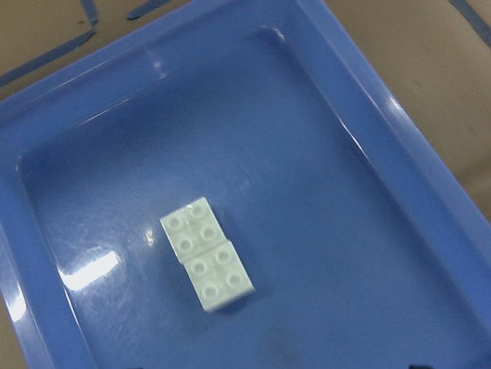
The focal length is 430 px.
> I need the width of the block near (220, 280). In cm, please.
approximately 3.1 cm
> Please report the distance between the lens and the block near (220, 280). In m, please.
approximately 0.256 m
